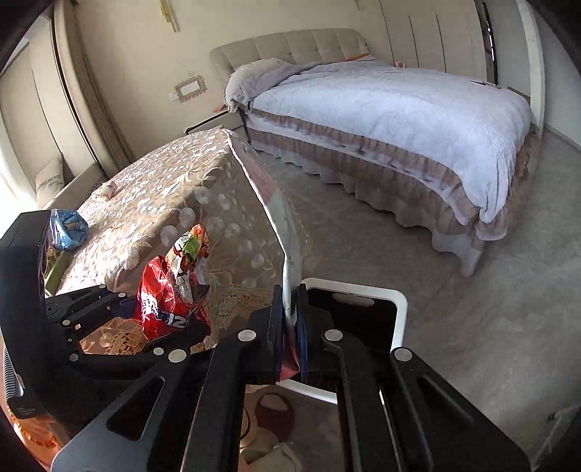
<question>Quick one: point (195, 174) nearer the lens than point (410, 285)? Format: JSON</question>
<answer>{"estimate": true}</answer>
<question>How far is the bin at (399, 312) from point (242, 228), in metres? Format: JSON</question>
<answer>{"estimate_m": 0.275}</answer>
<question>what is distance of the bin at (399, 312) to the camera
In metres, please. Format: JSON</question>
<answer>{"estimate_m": 0.314}</answer>
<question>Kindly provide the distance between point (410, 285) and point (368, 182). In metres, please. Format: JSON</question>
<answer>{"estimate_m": 0.430}</answer>
